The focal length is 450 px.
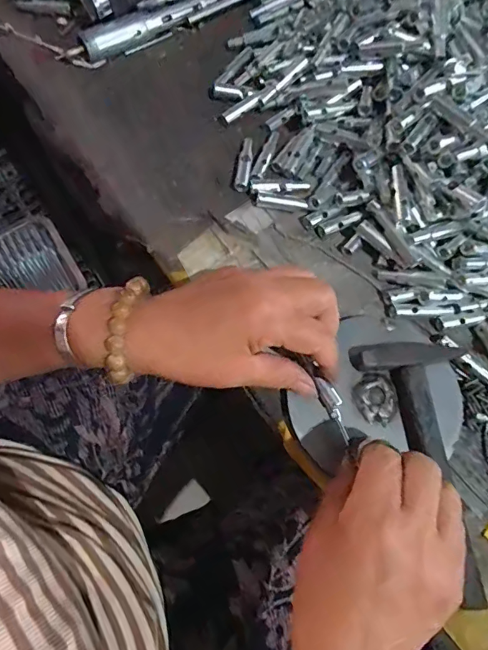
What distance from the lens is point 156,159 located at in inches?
15.82

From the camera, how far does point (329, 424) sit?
0.32 m

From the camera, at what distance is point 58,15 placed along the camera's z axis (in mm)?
437

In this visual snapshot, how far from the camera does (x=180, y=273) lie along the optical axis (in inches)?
14.13

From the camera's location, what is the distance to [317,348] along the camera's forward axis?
28.4 centimetres

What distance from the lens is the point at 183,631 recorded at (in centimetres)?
36.1

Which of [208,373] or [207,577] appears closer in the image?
[208,373]

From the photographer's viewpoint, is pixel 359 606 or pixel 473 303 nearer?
pixel 359 606

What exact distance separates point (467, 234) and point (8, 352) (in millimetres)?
345

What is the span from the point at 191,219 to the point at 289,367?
0.15 meters

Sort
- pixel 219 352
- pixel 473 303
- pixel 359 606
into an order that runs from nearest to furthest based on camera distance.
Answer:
pixel 359 606 → pixel 219 352 → pixel 473 303

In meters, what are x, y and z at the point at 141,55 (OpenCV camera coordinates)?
(-0.096, -0.250, 0.432)

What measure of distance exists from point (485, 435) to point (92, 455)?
0.34m

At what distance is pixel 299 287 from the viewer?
296 mm

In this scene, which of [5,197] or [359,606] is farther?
[5,197]

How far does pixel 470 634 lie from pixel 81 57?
546mm

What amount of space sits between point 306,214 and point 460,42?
182 millimetres

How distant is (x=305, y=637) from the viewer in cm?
23.6

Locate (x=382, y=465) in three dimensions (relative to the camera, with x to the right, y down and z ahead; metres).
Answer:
(0.078, 0.079, 0.254)

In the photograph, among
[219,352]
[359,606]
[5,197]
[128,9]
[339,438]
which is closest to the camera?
[359,606]

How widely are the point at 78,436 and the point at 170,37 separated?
1.271 feet

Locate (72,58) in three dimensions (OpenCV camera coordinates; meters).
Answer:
(-0.154, -0.238, 0.415)

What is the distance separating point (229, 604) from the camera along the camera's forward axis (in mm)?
367
